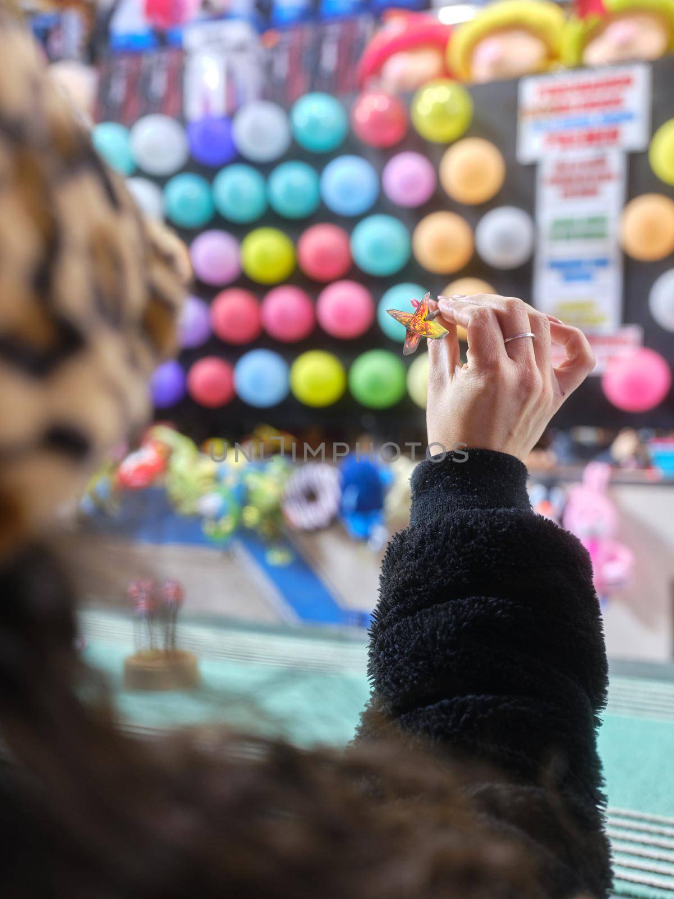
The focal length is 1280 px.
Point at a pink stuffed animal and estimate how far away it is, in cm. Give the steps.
Location: (597, 529)
Edges: (585, 467), (614, 590)
Apparent size = sqrt((614 - 585)^2 + (590 - 467)^2) = 126 px
True size ≈ 30.2 cm
Depth = focal length * true size / apparent size = 1280 * 30.2 / 126 = 306.8 cm
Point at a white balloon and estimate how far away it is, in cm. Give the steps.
Location: (505, 237)
Edges: (500, 268), (510, 206)
Apparent size = sqrt((510 - 500)^2 + (268 - 206)^2) = 63 px
True size ≈ 14.0 cm
Depth = focal length * true size / apparent size = 1280 * 14.0 / 63 = 284.4 cm
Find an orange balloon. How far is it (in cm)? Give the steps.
Location: (472, 171)
Edges: (456, 201), (488, 140)
Apparent size = sqrt((488 - 456)^2 + (201 - 140)^2) = 69 px
True size ≈ 16.1 cm
Depth = focal length * true size / apparent size = 1280 * 16.1 / 69 = 298.7 cm
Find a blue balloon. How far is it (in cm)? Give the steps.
Location: (350, 185)
Edges: (347, 155), (353, 215)
Apparent size = sqrt((353 - 347)^2 + (215 - 155)^2) = 60 px
True size ≈ 14.9 cm
Depth = focal length * true size / apparent size = 1280 * 14.9 / 60 = 317.9 cm
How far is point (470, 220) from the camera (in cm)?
309.2
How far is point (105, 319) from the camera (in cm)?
141.3
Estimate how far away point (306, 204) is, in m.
3.387
